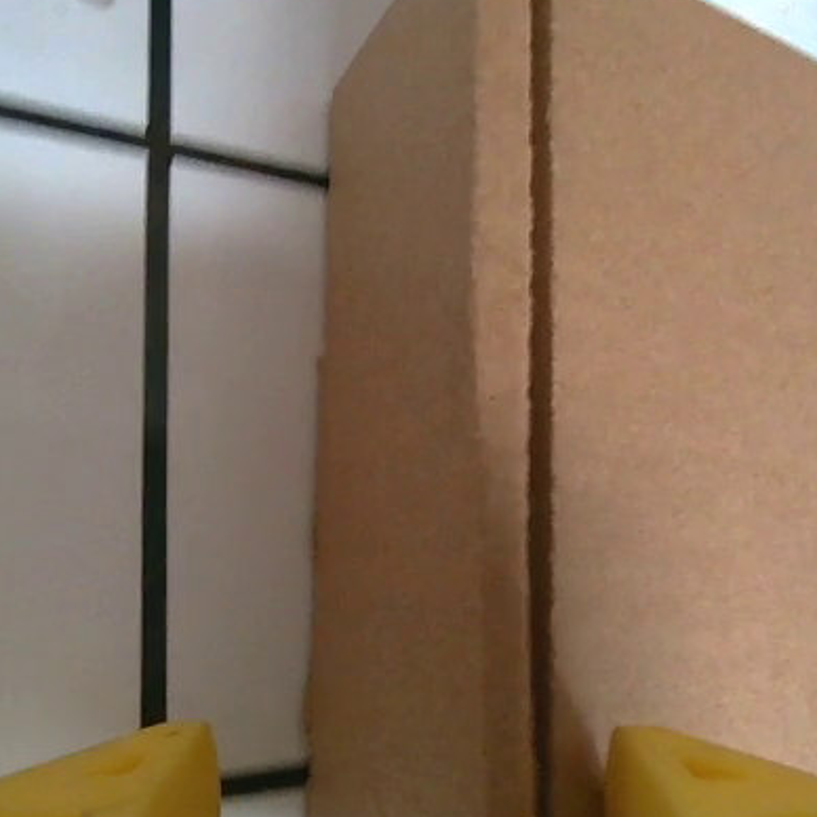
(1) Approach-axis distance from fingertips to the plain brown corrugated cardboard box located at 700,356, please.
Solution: ~4.0 centimetres.
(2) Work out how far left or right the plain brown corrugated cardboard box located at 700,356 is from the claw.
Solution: Right 4.0 centimetres.
